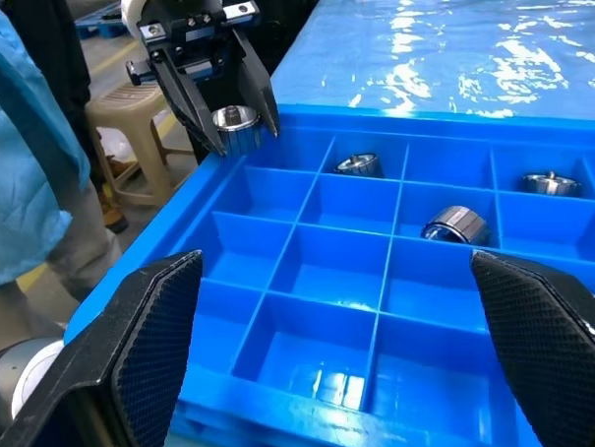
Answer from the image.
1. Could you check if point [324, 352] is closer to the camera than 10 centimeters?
No.
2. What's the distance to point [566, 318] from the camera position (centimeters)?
About 6.8 centimeters.
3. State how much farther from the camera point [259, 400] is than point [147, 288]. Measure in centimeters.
About 5.9 centimeters.
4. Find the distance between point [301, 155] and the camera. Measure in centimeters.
About 29.0 centimeters.
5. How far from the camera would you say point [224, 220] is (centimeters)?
About 23.4 centimeters.
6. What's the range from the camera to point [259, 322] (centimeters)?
About 18.5 centimeters.
